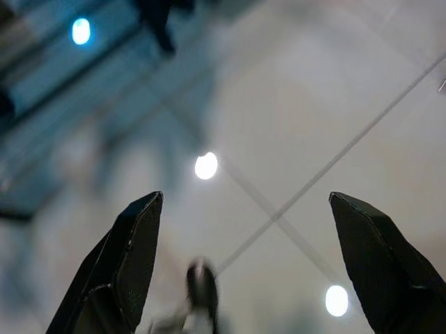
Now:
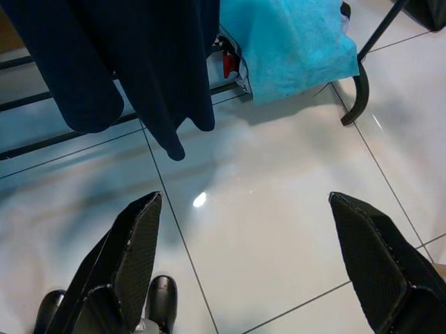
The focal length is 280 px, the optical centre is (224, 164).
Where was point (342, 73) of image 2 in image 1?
out of view
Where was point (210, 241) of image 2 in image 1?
[228, 130]
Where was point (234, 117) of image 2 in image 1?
[210, 24]
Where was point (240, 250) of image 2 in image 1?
[258, 128]
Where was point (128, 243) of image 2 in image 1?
on the gripper
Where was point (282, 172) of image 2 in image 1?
[271, 55]
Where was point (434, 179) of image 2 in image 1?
[412, 12]
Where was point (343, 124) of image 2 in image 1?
out of view
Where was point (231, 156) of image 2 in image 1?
[220, 56]
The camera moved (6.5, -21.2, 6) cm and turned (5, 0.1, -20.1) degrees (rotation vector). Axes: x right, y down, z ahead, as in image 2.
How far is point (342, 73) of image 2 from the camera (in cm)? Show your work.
Same point in image 1: out of view, so can't triangulate
Depth by eye ≈ 72.0 cm
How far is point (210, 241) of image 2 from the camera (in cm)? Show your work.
Same point in image 1: (228, 130)
Lens distortion: small
With the camera's turn undone = (228, 130) rotated by (-5, -0.1, 20.1) degrees = (235, 157)
Disparity in y = 157 − 241 = -84 px
Pixels from centre = 157 − 164 = -7 px
Depth = (focal length × move down − pixels from centre × move ahead) ÷ disparity = (280 × (-21.2) − (-7) × 6) ÷ (-84) = (-5936 − (-42)) ÷ (-84) = -5894 ÷ (-84) = 70.2 cm
